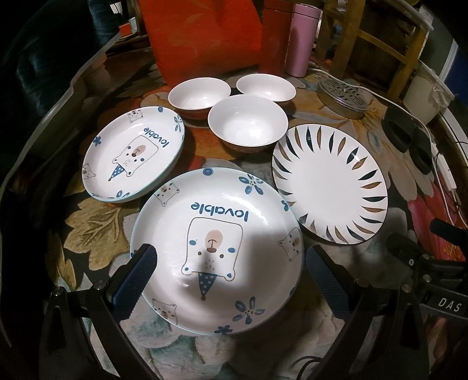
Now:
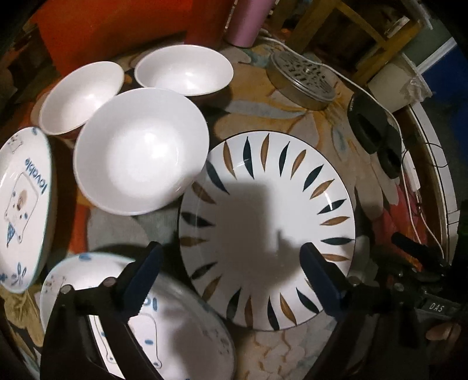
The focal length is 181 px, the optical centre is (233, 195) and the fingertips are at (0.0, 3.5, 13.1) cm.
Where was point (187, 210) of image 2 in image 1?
[277, 158]
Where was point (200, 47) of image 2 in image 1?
[271, 75]
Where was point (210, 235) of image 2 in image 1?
[288, 177]
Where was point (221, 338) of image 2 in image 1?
[293, 240]
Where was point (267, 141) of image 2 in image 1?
[320, 130]
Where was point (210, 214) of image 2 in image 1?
[288, 166]
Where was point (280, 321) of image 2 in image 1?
[334, 238]
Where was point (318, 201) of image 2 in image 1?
[358, 171]
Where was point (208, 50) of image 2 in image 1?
[277, 77]
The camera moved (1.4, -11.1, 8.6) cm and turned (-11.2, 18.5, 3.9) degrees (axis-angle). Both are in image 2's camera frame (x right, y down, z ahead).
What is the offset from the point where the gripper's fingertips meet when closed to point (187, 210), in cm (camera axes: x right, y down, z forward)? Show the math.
Match in image 1: (277, 158)
Lens distortion: small
Without the rotation = (277, 158) rotated by (11.2, -18.5, -3.9) degrees = (214, 119)
Shift in y = 119 - 210 = -91 px
Pixels from centre = 119 - 195 = -76 px
Depth = (focal length * move down - pixels from centre * move ahead) / shift = (181 * (-11.1) - (-76) * 8.6) / (-91) = (-2009.1 - (-653.6)) / (-91) = -1355.5 / (-91) = 14.9 cm
Right of the camera = (x - centre x) * depth / focal length = (187 - 233) * 14.9 / 181 = -3.8 cm
Down from the camera = (y - centre y) * depth / focal length = (210 - 195) * 14.9 / 181 = 1.2 cm
Offset = (right, down, depth) - fingertips = (-3.8, 1.2, 14.9) - (0.0, 3.5, 13.1) = (-3.8, -2.3, 1.8) cm
Would the fingertips close on that exact spot? no
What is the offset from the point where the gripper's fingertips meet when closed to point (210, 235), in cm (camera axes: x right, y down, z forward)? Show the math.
Match in image 1: (288, 177)
Lens distortion: small
Without the rotation = (288, 177) rotated by (11.2, -18.5, -3.9) degrees = (226, 140)
Shift in y = 140 - 235 = -95 px
Pixels from centre = 140 - 195 = -55 px
Depth = (focal length * move down - pixels from centre * move ahead) / shift = (181 * (-11.1) - (-55) * 8.6) / (-95) = (-2009.1 - (-473)) / (-95) = -1536.1 / (-95) = 16.2 cm
Right of the camera = (x - centre x) * depth / focal length = (210 - 233) * 16.2 / 181 = -2.1 cm
Down from the camera = (y - centre y) * depth / focal length = (235 - 195) * 16.2 / 181 = 3.6 cm
Offset = (right, down, depth) - fingertips = (-2.1, 3.6, 16.2) - (0.0, 3.5, 13.1) = (-2.1, 0.1, 3.1) cm
Would the fingertips close on that exact spot? no
